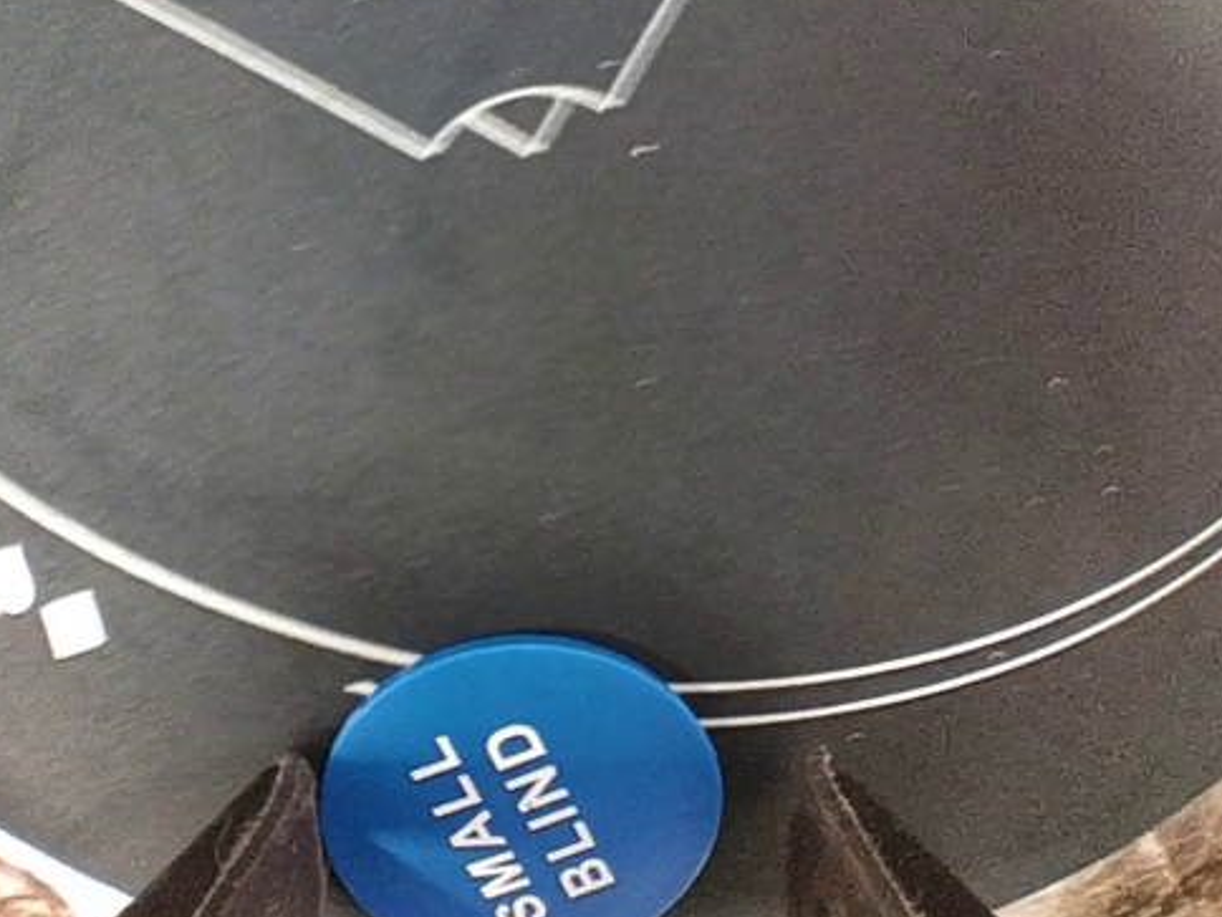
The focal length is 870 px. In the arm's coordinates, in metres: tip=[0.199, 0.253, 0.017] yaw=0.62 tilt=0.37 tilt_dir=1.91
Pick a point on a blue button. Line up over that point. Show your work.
Blue button: pixel (521, 794)
Where the gripper would land: (556, 812)
Offset right in the image ≈ -0.004 m
Offset up in the image ≈ 0.008 m
Image right, in the arm's axes = (cos(yaw), sin(yaw)) = (cos(0.62), sin(0.62)) = (0.814, 0.581)
Image up, in the arm's axes = (-sin(yaw), cos(yaw)) = (-0.581, 0.814)
Move = offset right * image right + offset up * image up = -0.004 * (0.814, 0.581) + 0.008 * (-0.581, 0.814) = (-0.008, 0.004) m
Target = tip + move = (0.199, 0.253) + (-0.008, 0.004) = (0.191, 0.257) m
Length of the move = sqrt((-0.008)^2 + 0.004^2) = 0.009 m
Lined up before moving (within 0.02 m)? 0.009 < 0.02, so yes
